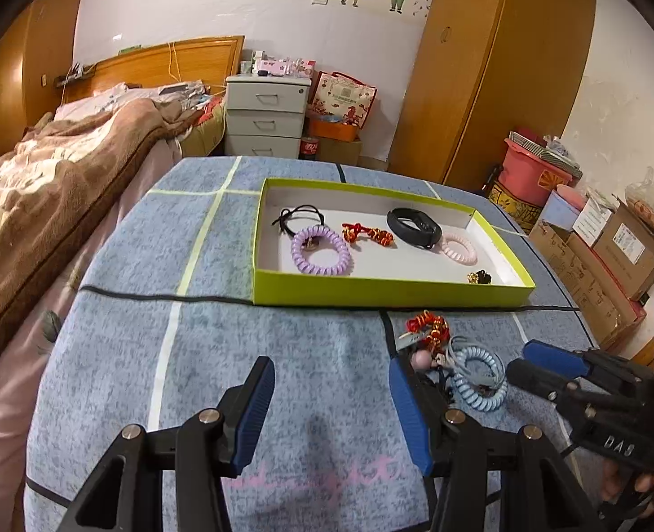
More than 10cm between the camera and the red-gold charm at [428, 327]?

Yes.

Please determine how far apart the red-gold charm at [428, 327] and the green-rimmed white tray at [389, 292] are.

4.0cm.

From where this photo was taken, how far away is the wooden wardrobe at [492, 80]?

75.4cm.

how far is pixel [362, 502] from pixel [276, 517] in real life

4.6cm.

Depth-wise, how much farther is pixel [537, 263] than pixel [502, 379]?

16.6cm.

